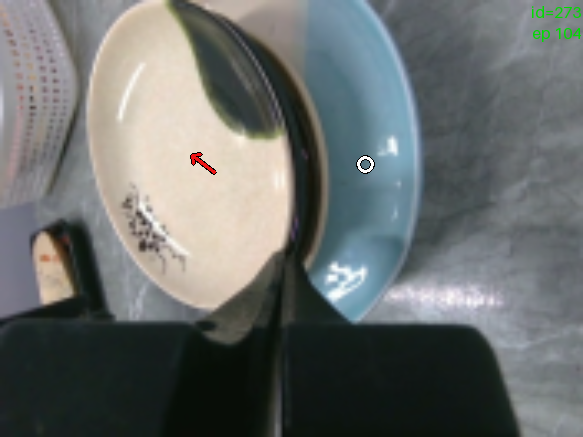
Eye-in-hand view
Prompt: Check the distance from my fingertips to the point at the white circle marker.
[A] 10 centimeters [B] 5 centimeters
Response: B

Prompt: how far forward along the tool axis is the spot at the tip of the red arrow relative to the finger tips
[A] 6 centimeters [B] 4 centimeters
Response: A

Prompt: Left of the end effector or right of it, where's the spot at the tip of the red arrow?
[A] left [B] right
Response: A

